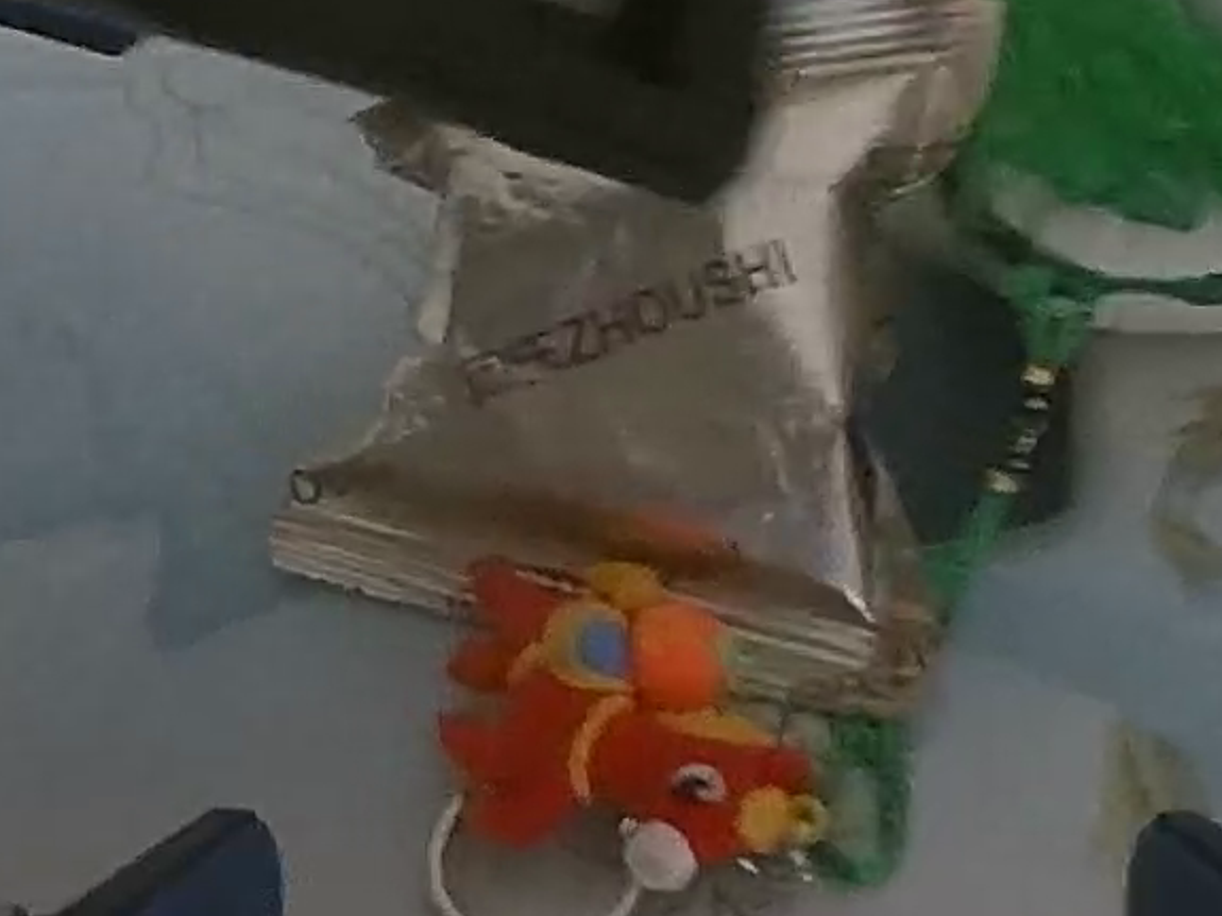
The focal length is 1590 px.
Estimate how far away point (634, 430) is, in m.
0.207
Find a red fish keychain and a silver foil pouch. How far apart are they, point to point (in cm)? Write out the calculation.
Red fish keychain: at (613, 719), depth: about 19.2 cm
Silver foil pouch: at (636, 372), depth: about 20.7 cm
Difference in the image plane: about 4.3 cm
Depth difference = 20.7 - 19.2 = 1.5 cm
Straight-line distance = sqrt(difference in the image plane^2 + depth difference^2) = sqrt(4.3^2 + 1.5^2) = 4.6 cm
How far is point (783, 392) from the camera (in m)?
0.206
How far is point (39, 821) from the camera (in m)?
0.209
